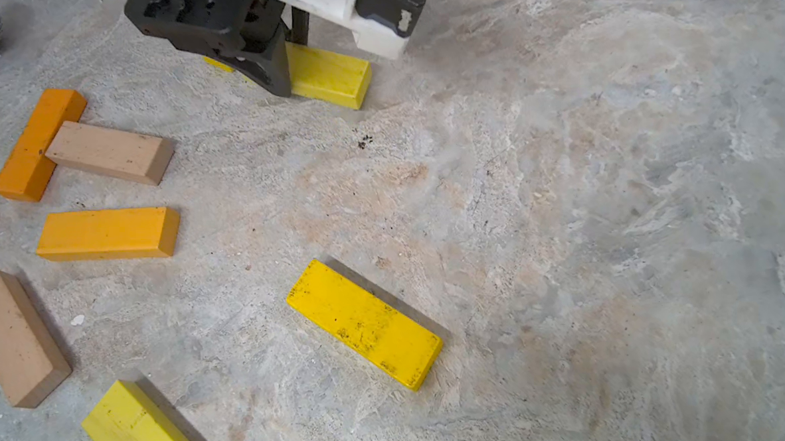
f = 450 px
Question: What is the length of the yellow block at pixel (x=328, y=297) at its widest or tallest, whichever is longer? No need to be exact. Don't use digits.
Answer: nine centimetres

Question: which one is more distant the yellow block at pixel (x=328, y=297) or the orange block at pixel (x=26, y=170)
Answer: the orange block

